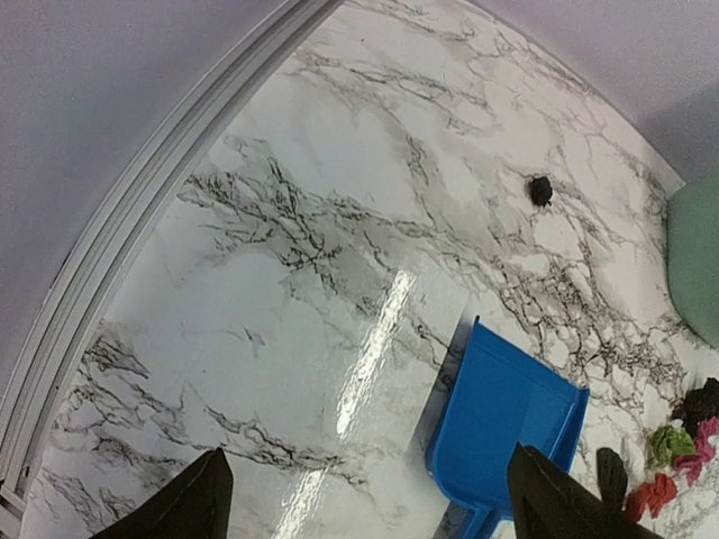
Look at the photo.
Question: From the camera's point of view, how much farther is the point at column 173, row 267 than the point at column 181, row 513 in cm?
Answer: 14.2 centimetres

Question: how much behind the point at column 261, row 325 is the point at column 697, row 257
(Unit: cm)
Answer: 7.8 centimetres

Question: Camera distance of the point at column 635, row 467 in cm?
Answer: 26.4 centimetres

